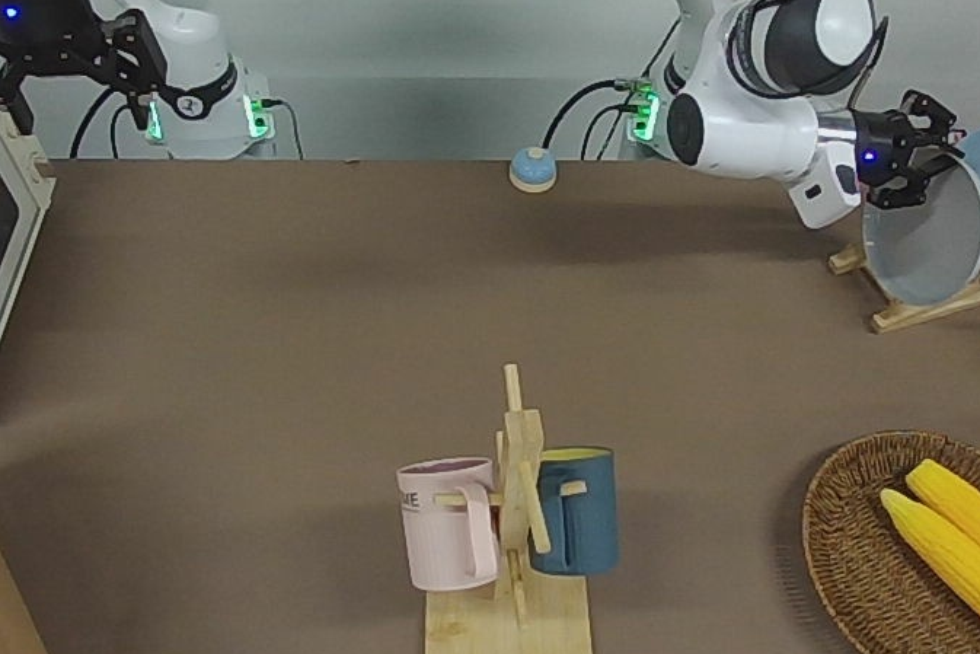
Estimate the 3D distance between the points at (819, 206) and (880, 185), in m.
0.123
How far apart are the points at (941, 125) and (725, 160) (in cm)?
27.7
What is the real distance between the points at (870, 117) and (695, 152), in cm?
20.9
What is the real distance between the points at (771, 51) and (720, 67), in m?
0.075
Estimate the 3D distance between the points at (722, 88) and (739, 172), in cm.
8.6
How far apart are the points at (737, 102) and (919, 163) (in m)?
0.258
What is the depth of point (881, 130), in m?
0.930
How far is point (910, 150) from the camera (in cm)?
97.4
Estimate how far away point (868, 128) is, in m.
0.925
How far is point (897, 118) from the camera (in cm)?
94.9
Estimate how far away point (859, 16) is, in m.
0.787
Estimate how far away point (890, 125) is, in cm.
93.6
